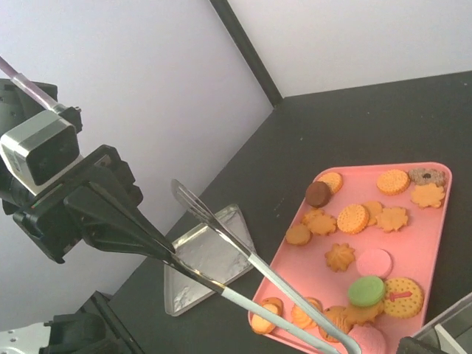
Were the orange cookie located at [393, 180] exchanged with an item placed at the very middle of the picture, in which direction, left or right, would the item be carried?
right

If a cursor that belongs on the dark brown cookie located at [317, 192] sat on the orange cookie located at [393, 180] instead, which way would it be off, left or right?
right

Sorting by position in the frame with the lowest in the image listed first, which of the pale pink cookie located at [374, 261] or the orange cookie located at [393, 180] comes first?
the pale pink cookie

